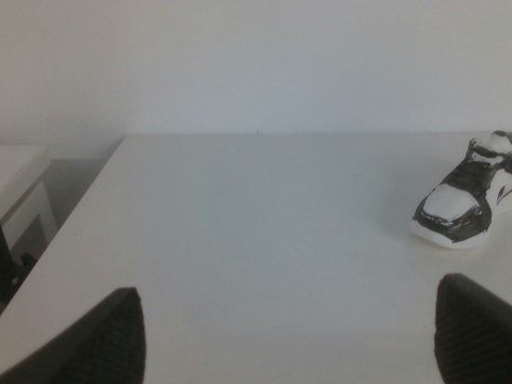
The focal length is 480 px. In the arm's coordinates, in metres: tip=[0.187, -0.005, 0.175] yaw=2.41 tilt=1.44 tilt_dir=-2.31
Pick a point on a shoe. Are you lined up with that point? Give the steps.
Shoe: pixel (483, 188)
Spot straight below the gripper: below the picture
Offset right in the picture ≈ 0.172 m
Offset up in the picture ≈ 0.266 m
Picture right, in the arm's axes = (cos(yaw), sin(yaw)) = (cos(2.41), sin(2.41)) = (-0.744, 0.668)
Picture up, in the arm's axes = (-sin(yaw), cos(yaw)) = (-0.668, -0.744)
Move = offset right · picture right + offset up · picture up = 0.172 · (-0.744, 0.668) + 0.266 · (-0.668, -0.744) = (-0.306, -0.083) m
Target = tip + move = (0.187, -0.005) + (-0.306, -0.083) = (-0.119, -0.088) m
Length of the move = √((-0.306)² + (-0.083)²) = 0.317 m
Lined up (within 0.02 m)? 0.317 ≥ 0.02, so no
